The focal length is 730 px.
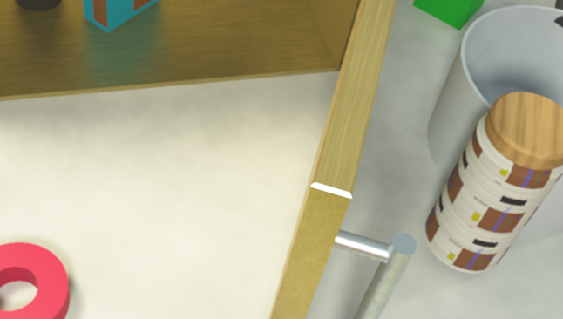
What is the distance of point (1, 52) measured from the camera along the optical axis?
0.617m

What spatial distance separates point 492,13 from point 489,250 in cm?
20.6

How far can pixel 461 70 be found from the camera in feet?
1.840

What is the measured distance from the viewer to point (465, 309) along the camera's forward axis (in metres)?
0.534

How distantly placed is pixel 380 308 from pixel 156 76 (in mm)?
360

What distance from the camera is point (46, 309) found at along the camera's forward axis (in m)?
0.463

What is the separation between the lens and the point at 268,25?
2.271 ft

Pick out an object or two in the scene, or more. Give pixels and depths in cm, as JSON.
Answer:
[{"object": "jar", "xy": [500, 180], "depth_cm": 46.9}, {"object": "pot", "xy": [554, 71], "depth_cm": 66.6}]

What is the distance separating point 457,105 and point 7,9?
1.331ft

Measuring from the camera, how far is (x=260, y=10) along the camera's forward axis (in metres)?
0.704

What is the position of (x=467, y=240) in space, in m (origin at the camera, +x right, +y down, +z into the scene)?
(0.132, 0.057, 0.520)

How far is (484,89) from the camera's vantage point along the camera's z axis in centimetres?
68.3

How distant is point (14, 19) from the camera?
2.116 ft

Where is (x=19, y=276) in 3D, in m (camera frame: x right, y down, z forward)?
(-0.177, 0.079, 0.489)
